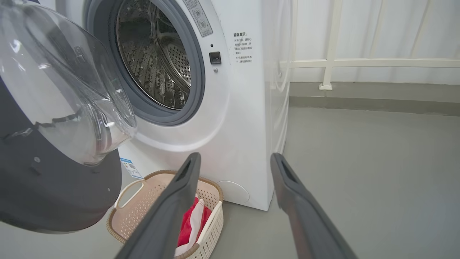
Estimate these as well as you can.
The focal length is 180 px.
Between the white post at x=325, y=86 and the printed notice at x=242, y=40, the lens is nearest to the printed notice.
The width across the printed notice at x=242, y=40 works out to 3.3 cm.
